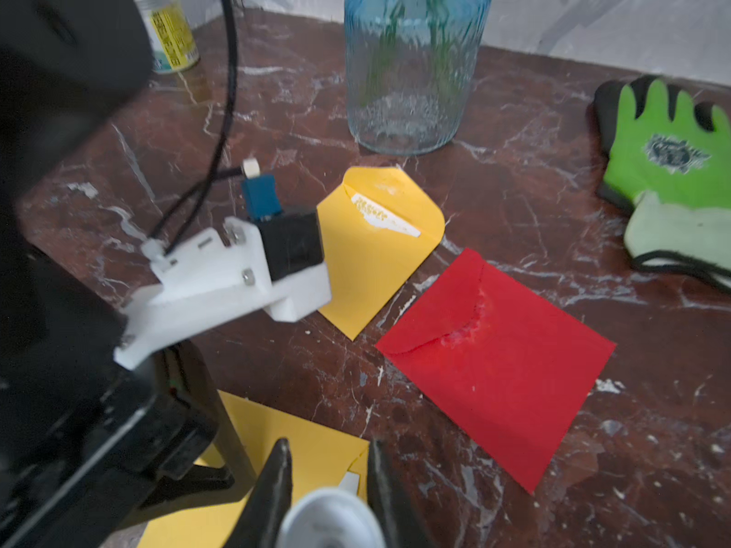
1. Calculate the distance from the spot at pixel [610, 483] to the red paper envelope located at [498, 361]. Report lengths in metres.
0.074 m
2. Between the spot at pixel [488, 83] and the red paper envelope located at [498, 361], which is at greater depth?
the spot at pixel [488, 83]
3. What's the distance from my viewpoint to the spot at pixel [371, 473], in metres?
0.083 m
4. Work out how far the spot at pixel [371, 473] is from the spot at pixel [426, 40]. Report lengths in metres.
0.284 m
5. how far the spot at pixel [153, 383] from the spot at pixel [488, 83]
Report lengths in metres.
0.460 m
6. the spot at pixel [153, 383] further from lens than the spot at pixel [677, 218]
no
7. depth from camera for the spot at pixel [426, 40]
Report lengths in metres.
0.254 m
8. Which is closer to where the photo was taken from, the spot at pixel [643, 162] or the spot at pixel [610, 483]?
the spot at pixel [610, 483]
